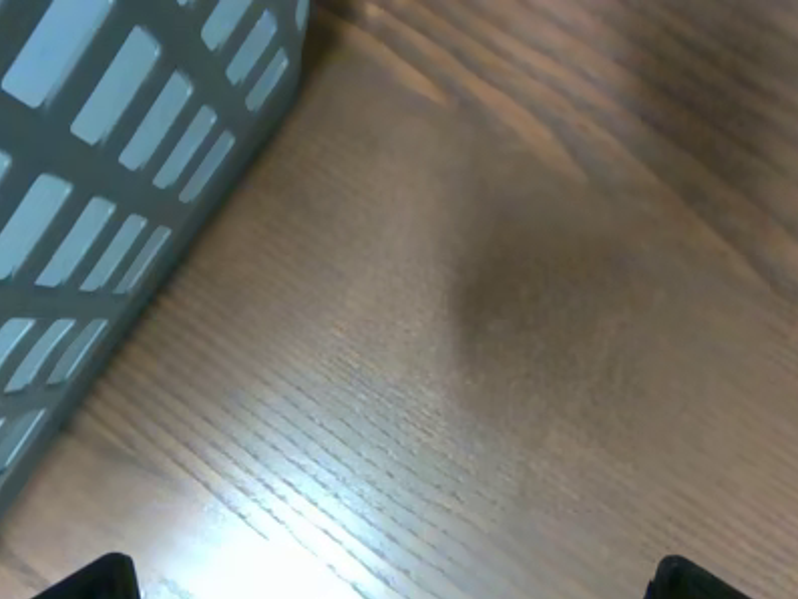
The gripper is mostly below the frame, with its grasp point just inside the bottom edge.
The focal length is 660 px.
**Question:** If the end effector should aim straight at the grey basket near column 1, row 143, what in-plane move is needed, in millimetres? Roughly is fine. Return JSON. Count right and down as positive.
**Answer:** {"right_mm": -70, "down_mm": -56}

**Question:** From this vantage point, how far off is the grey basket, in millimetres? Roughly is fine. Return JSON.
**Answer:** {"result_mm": 119}

